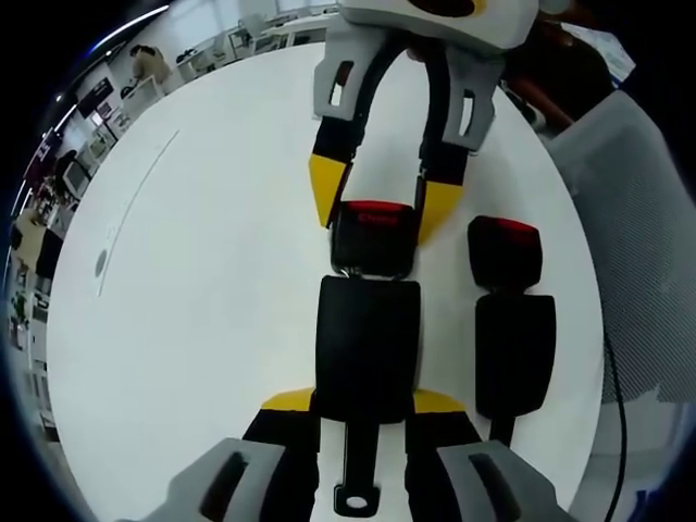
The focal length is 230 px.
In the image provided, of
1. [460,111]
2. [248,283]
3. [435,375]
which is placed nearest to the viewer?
[460,111]

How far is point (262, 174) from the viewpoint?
177mm

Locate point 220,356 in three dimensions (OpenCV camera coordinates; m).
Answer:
(-0.094, 0.054, 0.131)

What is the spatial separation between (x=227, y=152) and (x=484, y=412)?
1.032 ft

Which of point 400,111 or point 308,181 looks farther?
point 400,111

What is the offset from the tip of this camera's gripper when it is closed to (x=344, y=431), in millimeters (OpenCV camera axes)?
(-11, 34, 0)

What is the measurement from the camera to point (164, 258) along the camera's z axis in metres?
0.156

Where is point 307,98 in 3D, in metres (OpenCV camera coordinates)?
(-0.063, -0.225, 0.220)

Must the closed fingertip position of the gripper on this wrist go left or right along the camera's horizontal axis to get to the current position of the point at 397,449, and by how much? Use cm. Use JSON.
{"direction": "right", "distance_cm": 2.1}

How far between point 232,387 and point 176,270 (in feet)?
0.358

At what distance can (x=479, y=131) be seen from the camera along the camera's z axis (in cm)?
9.5

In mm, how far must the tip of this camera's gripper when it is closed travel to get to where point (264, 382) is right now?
63

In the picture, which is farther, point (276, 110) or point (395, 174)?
point (276, 110)

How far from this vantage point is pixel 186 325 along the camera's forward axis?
0.450 ft

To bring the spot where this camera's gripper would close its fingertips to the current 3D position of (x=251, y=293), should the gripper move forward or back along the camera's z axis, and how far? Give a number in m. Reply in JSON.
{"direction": "forward", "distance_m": 0.029}

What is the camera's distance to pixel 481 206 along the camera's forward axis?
16.3 cm

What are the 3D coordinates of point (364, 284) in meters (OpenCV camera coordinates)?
(0.004, 0.003, 0.112)

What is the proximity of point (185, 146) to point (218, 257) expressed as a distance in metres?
0.214

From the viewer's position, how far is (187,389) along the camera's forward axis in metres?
0.122

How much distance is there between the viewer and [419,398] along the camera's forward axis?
0.089 m

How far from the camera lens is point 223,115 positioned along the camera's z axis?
22.5 cm

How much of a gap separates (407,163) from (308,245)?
0.359ft

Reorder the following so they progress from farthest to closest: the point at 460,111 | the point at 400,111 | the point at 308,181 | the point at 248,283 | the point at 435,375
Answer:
1. the point at 400,111
2. the point at 308,181
3. the point at 248,283
4. the point at 435,375
5. the point at 460,111

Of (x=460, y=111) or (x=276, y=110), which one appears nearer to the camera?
(x=460, y=111)

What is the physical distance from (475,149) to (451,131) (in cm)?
1.8

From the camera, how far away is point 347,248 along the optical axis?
5.13 inches

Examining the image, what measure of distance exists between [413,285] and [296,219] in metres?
0.099
